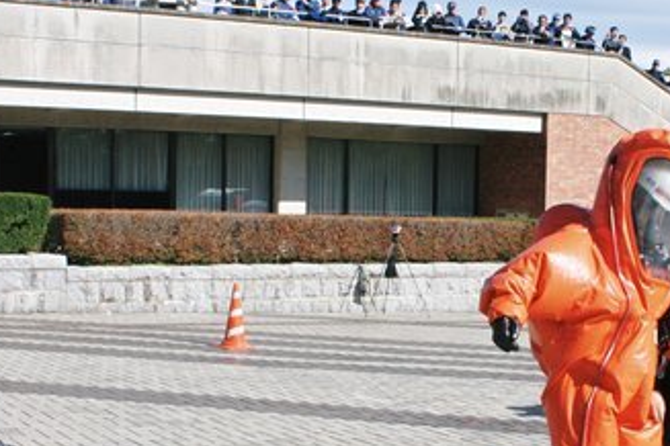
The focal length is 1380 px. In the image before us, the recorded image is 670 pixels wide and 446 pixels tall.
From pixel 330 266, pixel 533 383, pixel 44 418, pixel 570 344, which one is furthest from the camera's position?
pixel 330 266

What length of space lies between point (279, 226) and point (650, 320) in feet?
55.8

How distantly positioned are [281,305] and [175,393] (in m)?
9.96

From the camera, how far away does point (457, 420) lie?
11440 millimetres

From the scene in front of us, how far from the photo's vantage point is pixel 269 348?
1676cm

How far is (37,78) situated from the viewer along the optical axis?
24.3 meters

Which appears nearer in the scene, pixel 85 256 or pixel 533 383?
pixel 533 383

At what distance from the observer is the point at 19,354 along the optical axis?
15252 millimetres

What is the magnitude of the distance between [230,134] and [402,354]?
12.7 m

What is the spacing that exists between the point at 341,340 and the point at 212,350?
7.91 feet

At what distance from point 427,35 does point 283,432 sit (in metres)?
18.0

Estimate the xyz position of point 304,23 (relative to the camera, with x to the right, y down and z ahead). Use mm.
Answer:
(-559, -3736, 26511)

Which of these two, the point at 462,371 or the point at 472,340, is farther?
the point at 472,340

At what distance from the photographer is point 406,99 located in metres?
27.4

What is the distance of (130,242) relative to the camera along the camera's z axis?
21.9m

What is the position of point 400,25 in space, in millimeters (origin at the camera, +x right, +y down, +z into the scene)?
(1318, -3911, 27872)

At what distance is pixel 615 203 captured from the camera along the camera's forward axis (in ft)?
21.1

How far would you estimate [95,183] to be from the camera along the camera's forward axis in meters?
27.4

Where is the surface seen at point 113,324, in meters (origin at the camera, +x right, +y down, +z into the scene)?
(-3.07, 1.42, 19.46)

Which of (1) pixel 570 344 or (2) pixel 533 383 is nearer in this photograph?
(1) pixel 570 344

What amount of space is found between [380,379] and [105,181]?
14574 mm

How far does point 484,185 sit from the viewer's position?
101 ft

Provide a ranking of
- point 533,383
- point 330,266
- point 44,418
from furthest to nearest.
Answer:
point 330,266 > point 533,383 > point 44,418
